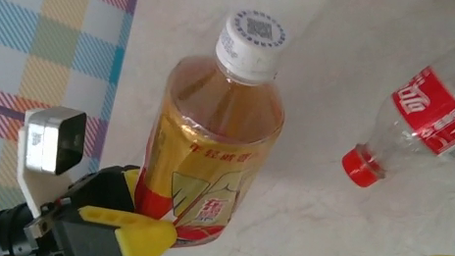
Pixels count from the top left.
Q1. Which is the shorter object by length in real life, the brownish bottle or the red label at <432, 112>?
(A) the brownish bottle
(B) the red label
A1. (B) the red label

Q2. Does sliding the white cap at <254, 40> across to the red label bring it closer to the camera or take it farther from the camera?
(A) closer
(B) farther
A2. (B) farther

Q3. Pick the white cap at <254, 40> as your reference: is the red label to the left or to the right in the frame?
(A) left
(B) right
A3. (B) right

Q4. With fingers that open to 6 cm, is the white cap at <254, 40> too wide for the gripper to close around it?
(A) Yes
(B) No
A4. (B) No

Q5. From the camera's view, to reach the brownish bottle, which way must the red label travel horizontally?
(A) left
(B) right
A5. (A) left

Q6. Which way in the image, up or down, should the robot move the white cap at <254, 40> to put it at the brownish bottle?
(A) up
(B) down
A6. (B) down

